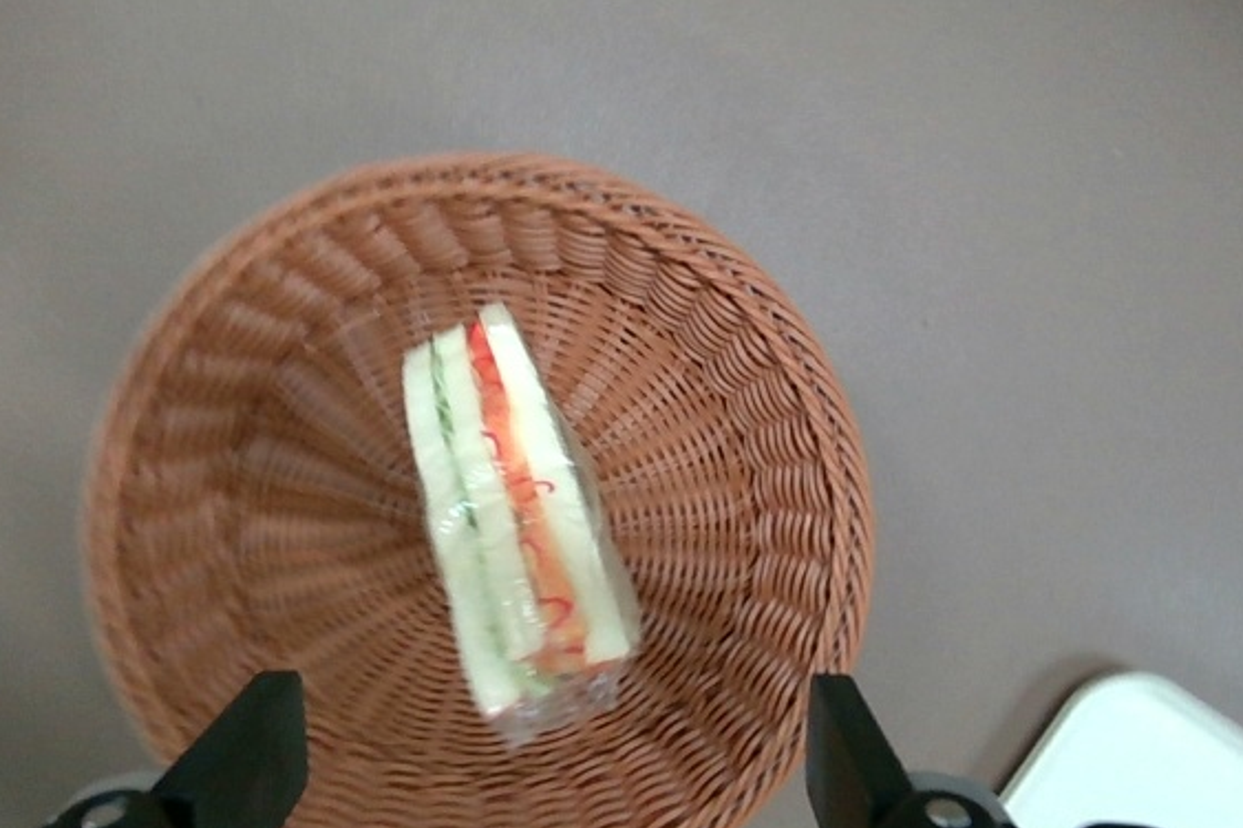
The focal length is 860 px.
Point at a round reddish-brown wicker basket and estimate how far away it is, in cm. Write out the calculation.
Position in the image: (255, 528)
Endpoints: (192, 274), (773, 789)
Size in pixels = sqrt((773 - 192)**2 + (789 - 274)**2) = 776 px
Physical size ~ 29.0 cm
Distance from the camera = focal length * physical size / size in pixels = 860 * 29.0 / 776 = 32.1 cm
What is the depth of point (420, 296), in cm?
35.1
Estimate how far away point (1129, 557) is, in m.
0.389
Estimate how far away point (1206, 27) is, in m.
0.367
